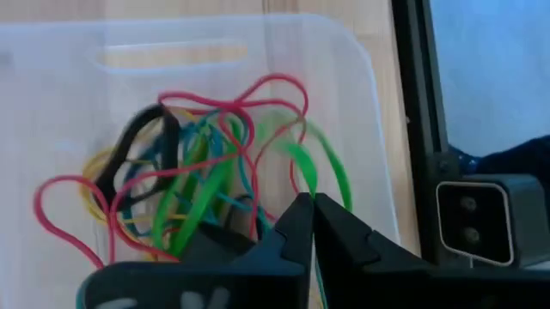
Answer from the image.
(1) distance from camera to point (x=33, y=260)? (Unit: cm)
Solution: 14.4cm
(2) closest to cam between point (x=374, y=240) and point (x=237, y=153)?
Solution: point (x=374, y=240)
(3) From the camera's point of view, is point (x=357, y=77) or point (x=61, y=68) farther away?
Solution: point (x=357, y=77)
(4) From where this photo was taken, how far away is point (x=257, y=63)? (Unit: cm)
Solution: 17.6cm
